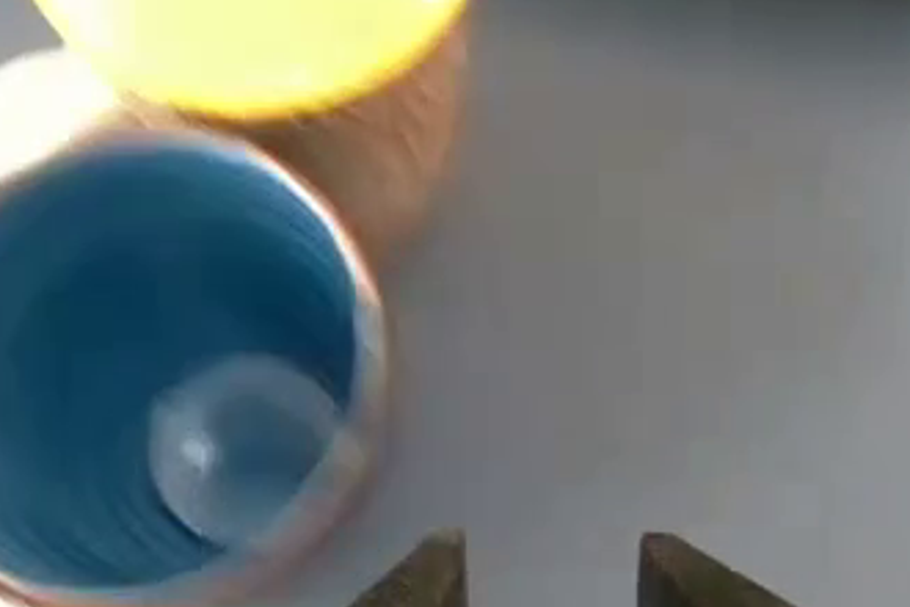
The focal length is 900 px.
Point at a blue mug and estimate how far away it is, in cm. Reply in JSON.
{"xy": [150, 271], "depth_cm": 18.3}
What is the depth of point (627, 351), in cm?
25.4
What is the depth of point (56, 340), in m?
0.176
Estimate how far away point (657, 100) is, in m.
0.272
